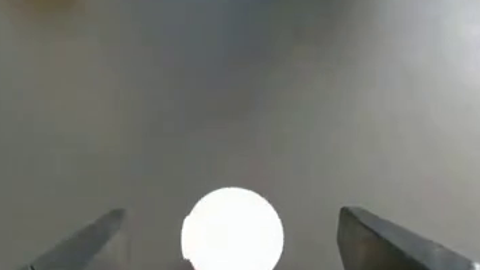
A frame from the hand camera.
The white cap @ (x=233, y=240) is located 0.01m from the end effector's fingertips.
